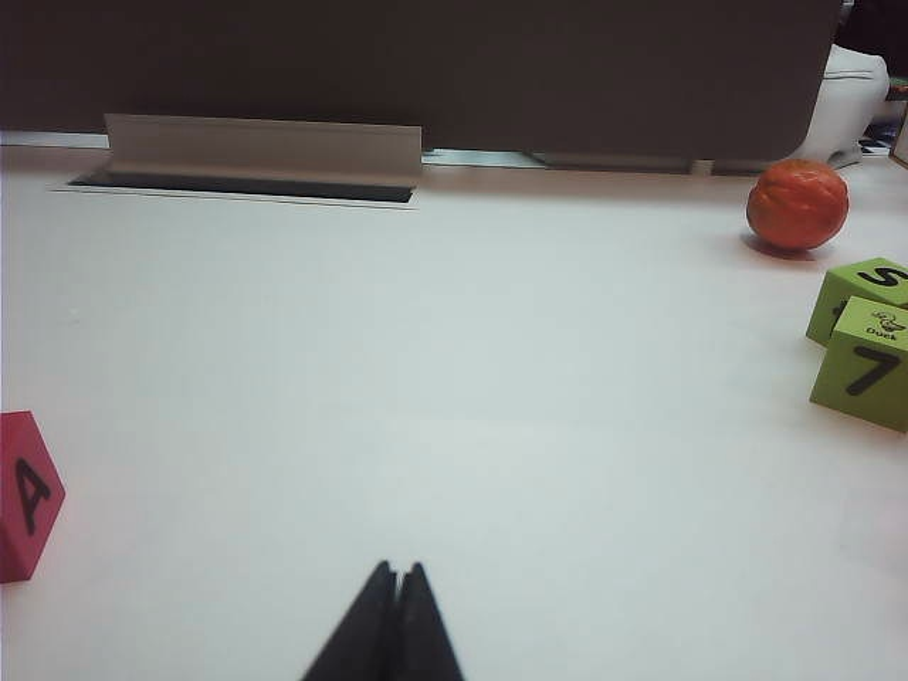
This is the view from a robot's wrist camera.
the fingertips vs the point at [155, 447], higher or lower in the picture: lower
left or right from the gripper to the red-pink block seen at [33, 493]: left
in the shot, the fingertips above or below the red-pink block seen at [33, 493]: below
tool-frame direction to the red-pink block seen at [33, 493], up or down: down
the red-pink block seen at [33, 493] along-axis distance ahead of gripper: 13 centimeters
